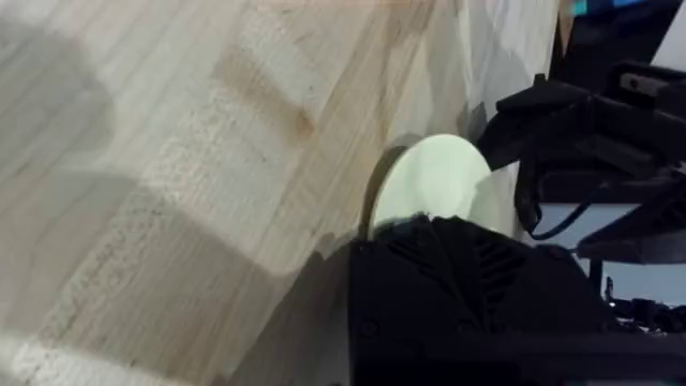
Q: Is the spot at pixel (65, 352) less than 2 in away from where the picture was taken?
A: No.
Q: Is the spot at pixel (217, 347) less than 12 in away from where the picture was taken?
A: Yes.
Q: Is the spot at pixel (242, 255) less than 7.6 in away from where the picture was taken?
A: Yes.
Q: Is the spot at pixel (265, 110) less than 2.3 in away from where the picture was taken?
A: No.
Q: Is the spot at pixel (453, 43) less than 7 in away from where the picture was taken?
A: No.
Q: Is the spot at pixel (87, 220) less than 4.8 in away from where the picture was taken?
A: Yes.
